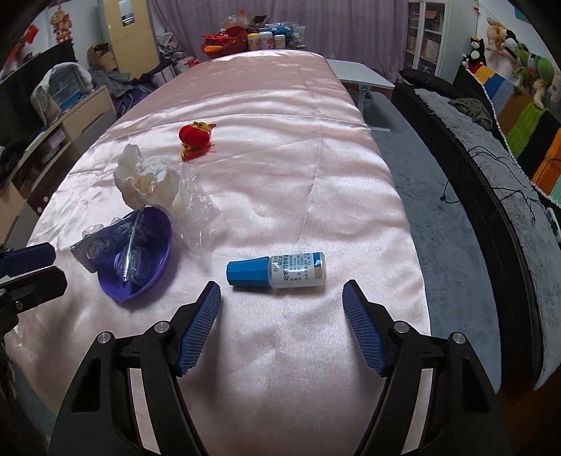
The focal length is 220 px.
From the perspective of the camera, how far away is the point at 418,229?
1.943 feet

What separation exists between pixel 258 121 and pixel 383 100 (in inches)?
59.77

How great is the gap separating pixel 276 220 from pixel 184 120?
24.2 cm

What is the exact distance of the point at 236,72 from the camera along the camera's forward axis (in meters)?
0.44

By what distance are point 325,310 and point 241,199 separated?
10.5 cm

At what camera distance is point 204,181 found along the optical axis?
0.19m

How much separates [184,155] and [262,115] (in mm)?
112

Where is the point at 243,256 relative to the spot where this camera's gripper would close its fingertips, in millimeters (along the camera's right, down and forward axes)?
(-25, -20, 11)

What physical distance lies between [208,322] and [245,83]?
1.428 ft

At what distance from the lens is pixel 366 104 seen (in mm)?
949

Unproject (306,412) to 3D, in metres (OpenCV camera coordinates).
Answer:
(0.014, 0.094, 0.083)

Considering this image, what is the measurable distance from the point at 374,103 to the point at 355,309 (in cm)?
153.9

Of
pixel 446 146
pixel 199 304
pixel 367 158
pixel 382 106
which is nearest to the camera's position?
pixel 199 304

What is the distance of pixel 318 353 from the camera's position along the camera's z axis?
0.10m

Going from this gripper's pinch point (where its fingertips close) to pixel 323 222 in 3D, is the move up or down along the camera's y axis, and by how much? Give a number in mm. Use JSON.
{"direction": "up", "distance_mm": 42}

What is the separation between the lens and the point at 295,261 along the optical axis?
0.382 feet

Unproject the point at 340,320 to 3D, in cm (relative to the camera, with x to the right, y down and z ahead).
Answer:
(3.5, 5.1, 11.2)

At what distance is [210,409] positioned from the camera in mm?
84

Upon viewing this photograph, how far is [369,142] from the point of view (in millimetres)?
207

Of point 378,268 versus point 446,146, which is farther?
point 446,146

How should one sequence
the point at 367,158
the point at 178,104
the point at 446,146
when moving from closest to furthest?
the point at 367,158, the point at 178,104, the point at 446,146

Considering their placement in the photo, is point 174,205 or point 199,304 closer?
point 199,304

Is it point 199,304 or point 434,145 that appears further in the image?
point 434,145

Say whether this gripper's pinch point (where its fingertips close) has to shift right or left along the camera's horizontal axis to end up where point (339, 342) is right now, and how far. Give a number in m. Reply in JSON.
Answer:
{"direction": "right", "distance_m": 0.032}

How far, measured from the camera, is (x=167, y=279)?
13.3 cm

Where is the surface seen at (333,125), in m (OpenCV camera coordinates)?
(0.064, -0.126, 0.230)

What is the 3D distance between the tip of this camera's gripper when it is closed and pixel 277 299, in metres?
0.008
